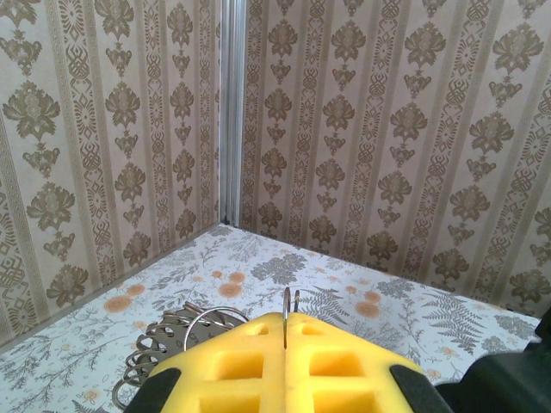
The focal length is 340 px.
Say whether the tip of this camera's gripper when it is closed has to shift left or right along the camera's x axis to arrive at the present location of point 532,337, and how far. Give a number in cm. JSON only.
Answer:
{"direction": "right", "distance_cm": 40.6}

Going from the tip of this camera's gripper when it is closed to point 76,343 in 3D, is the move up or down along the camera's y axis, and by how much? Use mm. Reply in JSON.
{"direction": "down", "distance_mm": 153}

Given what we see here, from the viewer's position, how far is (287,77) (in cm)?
72.5

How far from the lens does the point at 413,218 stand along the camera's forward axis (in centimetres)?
69.6

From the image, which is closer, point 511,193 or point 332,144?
point 511,193

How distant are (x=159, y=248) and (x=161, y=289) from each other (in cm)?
15.3

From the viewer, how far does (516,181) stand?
59.4 cm

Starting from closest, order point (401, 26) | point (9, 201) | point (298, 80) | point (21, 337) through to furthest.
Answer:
point (9, 201) → point (21, 337) → point (401, 26) → point (298, 80)

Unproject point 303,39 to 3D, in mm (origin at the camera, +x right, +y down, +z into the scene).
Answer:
(51, -345, 684)

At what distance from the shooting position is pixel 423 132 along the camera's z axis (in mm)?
638

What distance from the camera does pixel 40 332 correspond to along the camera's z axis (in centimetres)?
46.8

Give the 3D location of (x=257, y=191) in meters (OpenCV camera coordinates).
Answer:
(-0.052, -0.040, 0.851)

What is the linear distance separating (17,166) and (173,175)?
0.293 m

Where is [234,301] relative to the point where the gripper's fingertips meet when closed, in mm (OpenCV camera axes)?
(-75, 125, 469)

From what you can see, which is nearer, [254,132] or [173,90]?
[173,90]

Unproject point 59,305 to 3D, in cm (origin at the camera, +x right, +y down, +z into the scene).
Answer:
(-35.0, 15.8, 53.2)

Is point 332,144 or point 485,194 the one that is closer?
point 485,194

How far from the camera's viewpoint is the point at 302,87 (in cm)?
71.6

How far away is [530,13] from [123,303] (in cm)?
79.0

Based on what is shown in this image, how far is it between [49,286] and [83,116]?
26.5 centimetres

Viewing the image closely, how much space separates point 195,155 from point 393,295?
502mm

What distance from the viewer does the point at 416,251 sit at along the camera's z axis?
0.715 metres

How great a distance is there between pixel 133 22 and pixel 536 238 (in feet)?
2.598

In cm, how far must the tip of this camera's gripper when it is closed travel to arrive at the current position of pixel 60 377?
44.7

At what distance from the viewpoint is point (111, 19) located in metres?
0.499

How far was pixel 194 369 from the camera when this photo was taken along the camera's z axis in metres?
0.063

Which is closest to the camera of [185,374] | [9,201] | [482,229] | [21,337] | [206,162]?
[185,374]
